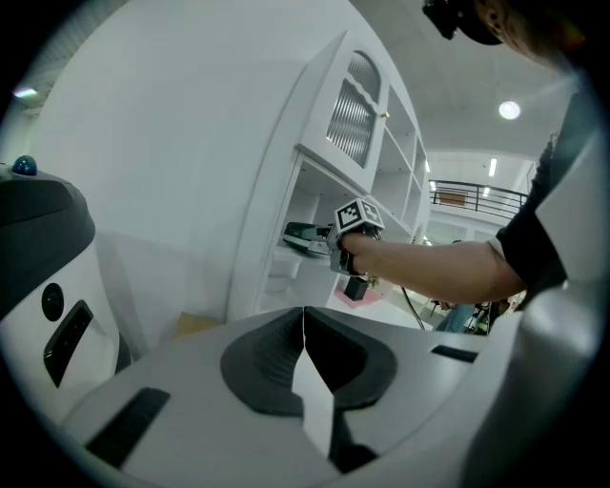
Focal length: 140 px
Input: Estimate how far from the lens the spot at (329, 292) is. Roughly is fine.
Output: 50 centimetres
Input: Is the spot at (362, 149) farther from the camera than the spot at (374, 213)?
Output: yep
Input: Which is nearer to the camera, would you say: the spot at (233, 120) or the spot at (327, 163)?
Output: the spot at (327, 163)
Input: what depth is the spot at (354, 285) at
Roughly is fine.
Output: 80 centimetres
Input: Can you tell how far the spot at (394, 257) is from the camera? Roughly is fine.
Output: 23 centimetres
Input: Please estimate how far the spot at (374, 213) lies from the spot at (327, 163). Roughly is fine.
Output: 17 centimetres
Input: Between the spot at (394, 257) and the spot at (329, 292), what's the distance? Roughly is fine.
Output: 32 centimetres
